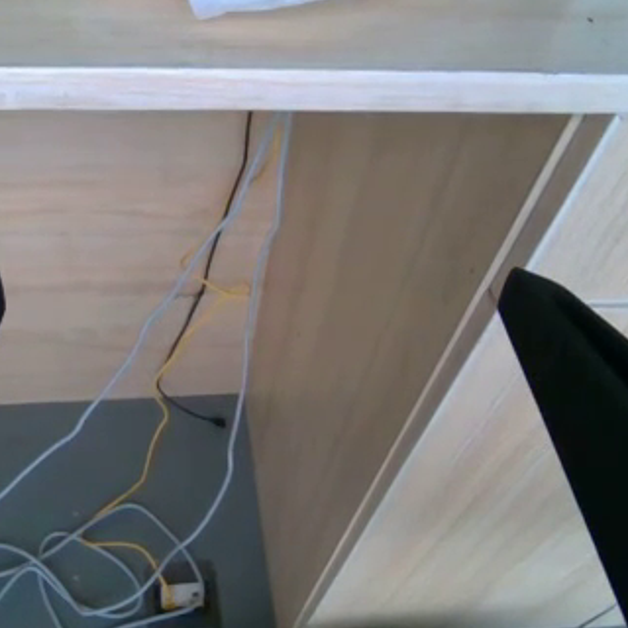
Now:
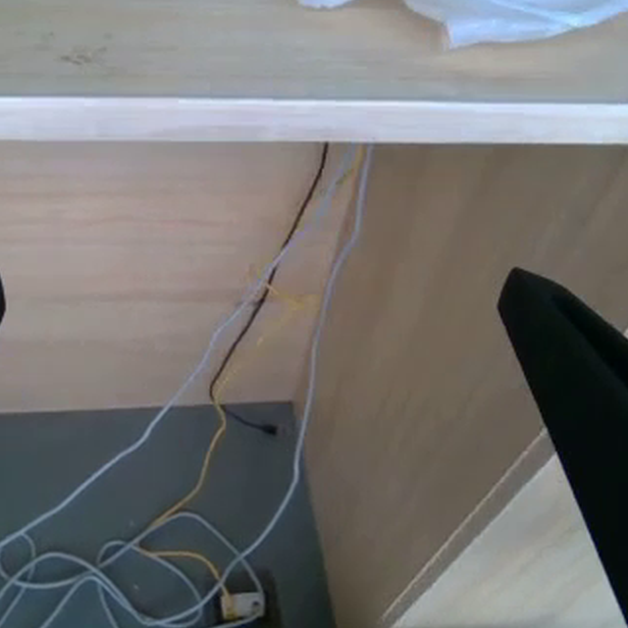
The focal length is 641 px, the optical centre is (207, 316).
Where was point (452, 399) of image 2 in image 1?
[350, 385]
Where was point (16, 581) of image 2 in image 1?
out of view
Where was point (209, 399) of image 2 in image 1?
[154, 392]
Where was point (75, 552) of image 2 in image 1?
[17, 543]
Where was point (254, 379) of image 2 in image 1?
[201, 371]
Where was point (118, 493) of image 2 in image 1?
[63, 484]
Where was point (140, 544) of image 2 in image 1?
[82, 535]
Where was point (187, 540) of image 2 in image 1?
[129, 531]
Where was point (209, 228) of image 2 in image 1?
[139, 219]
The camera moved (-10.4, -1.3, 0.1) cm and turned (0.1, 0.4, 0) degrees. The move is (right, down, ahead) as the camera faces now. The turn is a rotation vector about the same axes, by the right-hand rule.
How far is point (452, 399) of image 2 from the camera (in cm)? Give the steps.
Match in image 1: (350, 385)
Lens distortion: small
With the camera's turn undone = (350, 385) rotated by (-0.1, -0.4, 0) degrees = (345, 386)
Shift in x = 345 − 452 = -107 px
Pixels from centre = 345 − 207 = 138 px
Depth = (focal length × move right − pixels from centre × move ahead) ÷ shift = (641 × (-10.4) − 138 × 0.1) ÷ (-107) = (-6666.4 − 13.8) ÷ (-107) = -6680.2 ÷ (-107) = 62.4 cm
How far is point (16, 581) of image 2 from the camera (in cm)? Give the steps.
Match in image 1: out of view, so can't triangulate
Depth ≈ 101.1 cm
